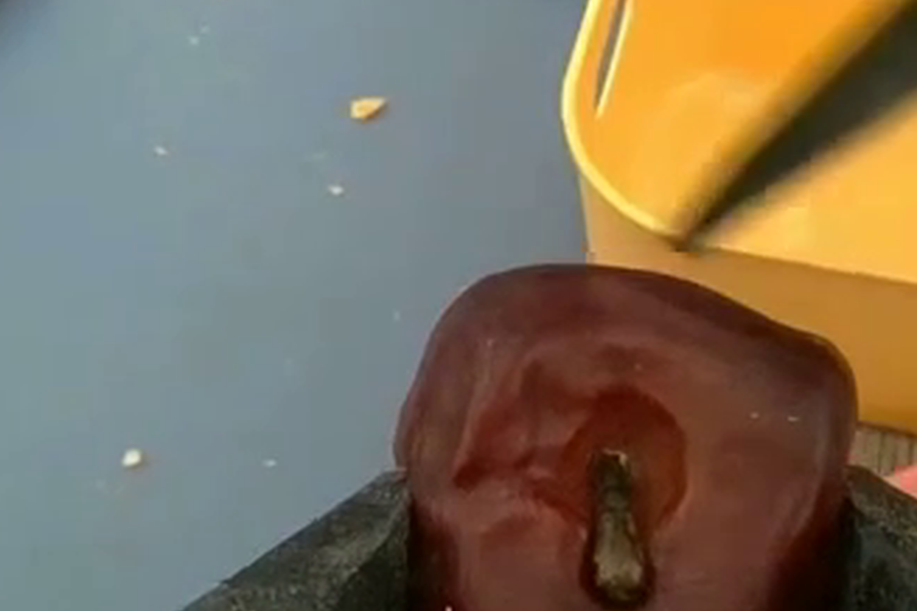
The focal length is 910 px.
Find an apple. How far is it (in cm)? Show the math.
Location: (621, 508)
Opposite edges: (411, 492), (840, 542)
Size in pixels = √((840 - 411)² + (542 - 492)²) = 432 px
True size ≈ 4.7 cm
Depth = focal length × true size / size in pixels = 910 × 4.7 / 432 = 9.9 cm
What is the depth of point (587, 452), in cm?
9.9
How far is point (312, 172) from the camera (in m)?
0.278
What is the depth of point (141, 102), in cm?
29.1
